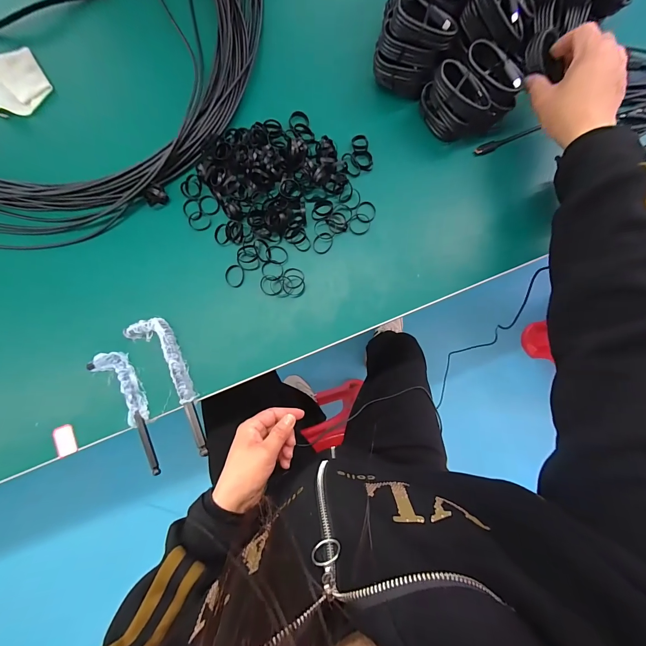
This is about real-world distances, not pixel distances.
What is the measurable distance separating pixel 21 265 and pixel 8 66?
0.913 ft

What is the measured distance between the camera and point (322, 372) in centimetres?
99.7

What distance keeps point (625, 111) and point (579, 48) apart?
6.43 inches

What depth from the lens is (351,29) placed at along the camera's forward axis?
427 millimetres

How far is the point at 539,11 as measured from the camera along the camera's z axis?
36.9cm

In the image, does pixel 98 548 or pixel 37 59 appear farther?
pixel 98 548

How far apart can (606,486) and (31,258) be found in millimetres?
732

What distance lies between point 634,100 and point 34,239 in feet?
2.731

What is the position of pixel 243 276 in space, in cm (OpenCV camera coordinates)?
(-10.2, -5.9, 39.3)

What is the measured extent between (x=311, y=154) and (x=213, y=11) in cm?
27.6

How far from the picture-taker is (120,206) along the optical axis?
0.388m

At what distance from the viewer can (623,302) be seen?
254mm

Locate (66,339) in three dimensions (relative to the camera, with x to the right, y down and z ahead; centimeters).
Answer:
(-44.5, 2.8, 53.3)

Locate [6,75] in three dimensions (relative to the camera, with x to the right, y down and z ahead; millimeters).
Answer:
(-451, -353, 438)

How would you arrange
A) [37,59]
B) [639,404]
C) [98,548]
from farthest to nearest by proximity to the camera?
[98,548] > [37,59] > [639,404]

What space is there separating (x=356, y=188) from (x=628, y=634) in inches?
16.45

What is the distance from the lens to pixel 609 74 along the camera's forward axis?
0.286m

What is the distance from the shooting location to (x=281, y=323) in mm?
384

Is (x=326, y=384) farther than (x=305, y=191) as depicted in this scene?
Yes

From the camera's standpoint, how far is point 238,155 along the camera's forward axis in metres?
0.396

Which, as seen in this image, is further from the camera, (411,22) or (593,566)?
(411,22)

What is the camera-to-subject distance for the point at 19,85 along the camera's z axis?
0.435 m

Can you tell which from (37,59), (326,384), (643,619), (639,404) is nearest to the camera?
(643,619)
